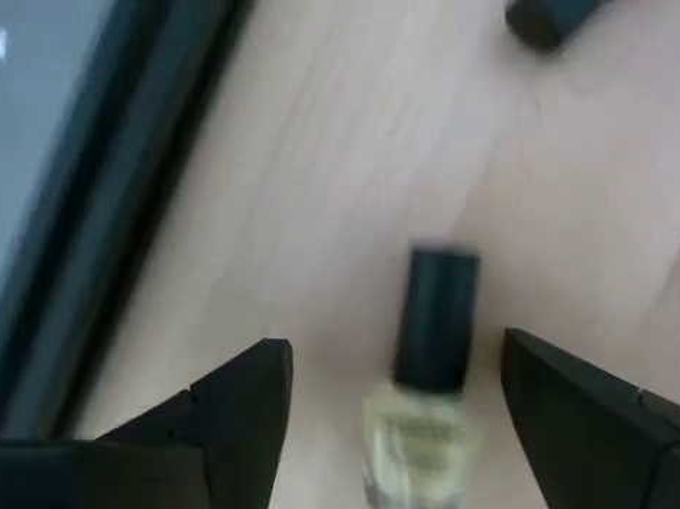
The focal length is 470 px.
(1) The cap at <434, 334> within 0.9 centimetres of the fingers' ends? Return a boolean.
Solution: False
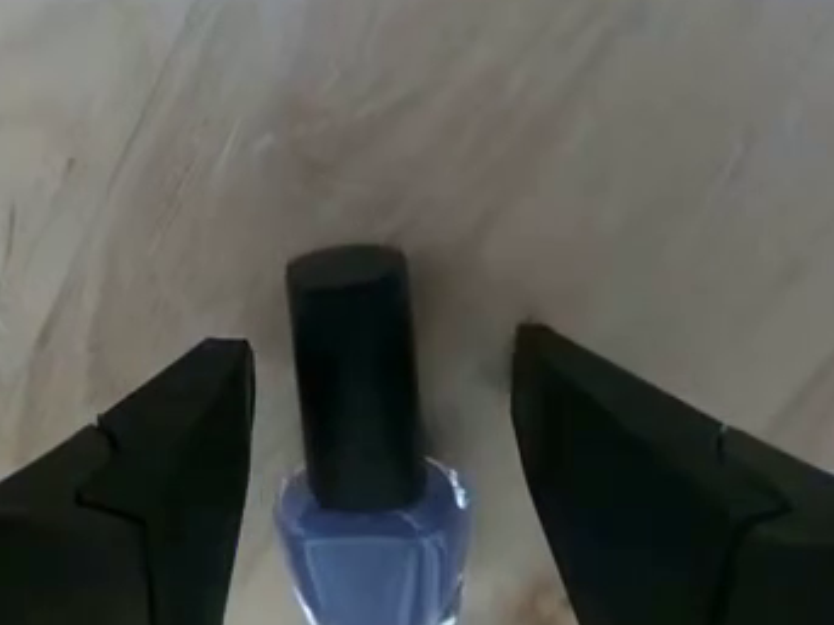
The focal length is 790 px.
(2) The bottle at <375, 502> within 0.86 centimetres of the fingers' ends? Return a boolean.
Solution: False
